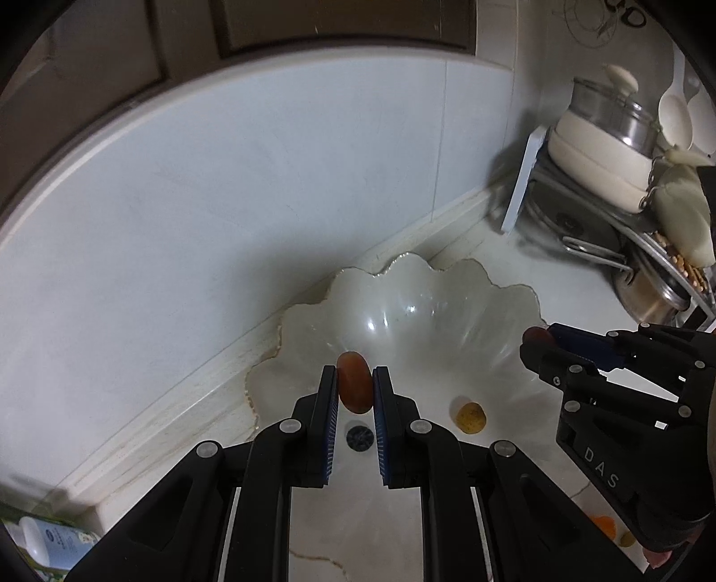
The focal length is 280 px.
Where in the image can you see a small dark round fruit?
[359,438]

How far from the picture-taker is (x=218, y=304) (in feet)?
0.606

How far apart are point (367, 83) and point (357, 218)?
0.118 metres

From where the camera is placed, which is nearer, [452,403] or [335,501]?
[335,501]

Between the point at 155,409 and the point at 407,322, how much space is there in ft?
0.842

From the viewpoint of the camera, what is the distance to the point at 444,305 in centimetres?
26.0

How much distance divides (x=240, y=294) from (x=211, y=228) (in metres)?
0.061

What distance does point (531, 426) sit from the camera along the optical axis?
195 millimetres

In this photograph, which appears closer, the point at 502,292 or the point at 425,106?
the point at 425,106

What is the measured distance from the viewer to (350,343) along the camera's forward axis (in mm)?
251

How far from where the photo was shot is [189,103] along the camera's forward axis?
0.293 feet

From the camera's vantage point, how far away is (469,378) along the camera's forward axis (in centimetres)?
24.1

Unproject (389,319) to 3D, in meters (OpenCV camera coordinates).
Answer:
(0.033, 0.015, 0.263)

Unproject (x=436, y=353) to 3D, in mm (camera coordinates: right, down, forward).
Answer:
(80, 49, 259)

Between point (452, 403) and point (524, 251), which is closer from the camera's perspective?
point (452, 403)

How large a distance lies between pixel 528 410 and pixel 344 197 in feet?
0.815

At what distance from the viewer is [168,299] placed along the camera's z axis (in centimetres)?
15.1

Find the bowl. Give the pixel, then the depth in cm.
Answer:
(402, 291), 25.9 cm

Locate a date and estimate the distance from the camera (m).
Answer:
(354, 387), 0.112 m

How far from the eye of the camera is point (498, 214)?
0.405 metres
